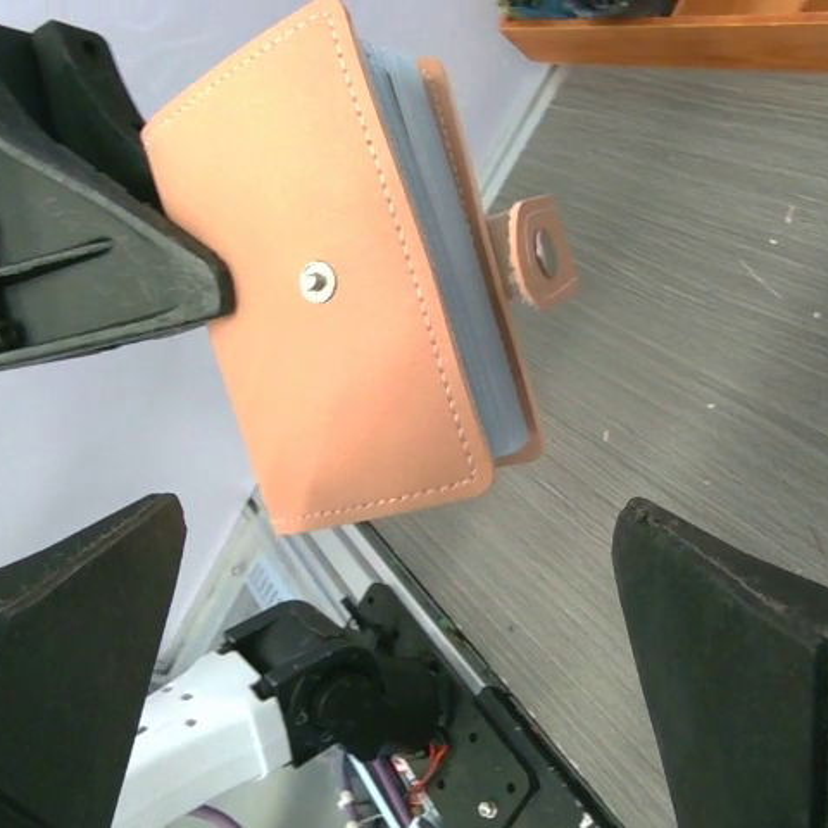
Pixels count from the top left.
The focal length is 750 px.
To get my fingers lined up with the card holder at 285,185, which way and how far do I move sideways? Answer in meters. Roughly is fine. left by 0.02
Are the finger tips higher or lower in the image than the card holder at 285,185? lower
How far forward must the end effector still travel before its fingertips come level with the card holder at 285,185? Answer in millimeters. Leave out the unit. 59
